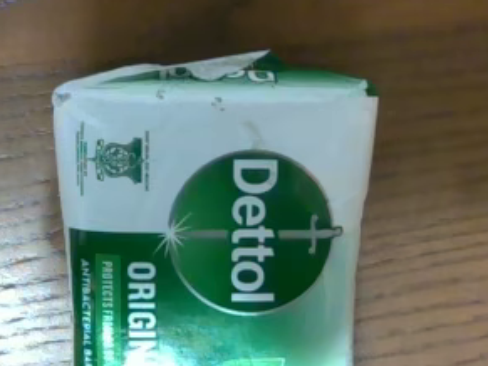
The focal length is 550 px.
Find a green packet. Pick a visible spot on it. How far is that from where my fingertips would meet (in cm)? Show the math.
Where the fingertips would meet: pixel (231, 341), depth ≈ 9.5 cm
Green packet: pixel (213, 150), depth ≈ 8.9 cm
Forward = object depth - fingertip depth = 8.9 - 9.5 = -0.6 cm
Right of the fingertips ≈ -0.3 cm
Down from the fingertips ≈ -3.3 cm
Total distance = sqrt(forward^2 + right^2 + down^2) = sqrt((-0.6)^2 + (-0.3)^2 + (-3.3)^2) = 3.4 cm
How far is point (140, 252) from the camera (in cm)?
9.0
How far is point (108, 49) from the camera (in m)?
0.114
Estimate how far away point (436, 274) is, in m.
0.124
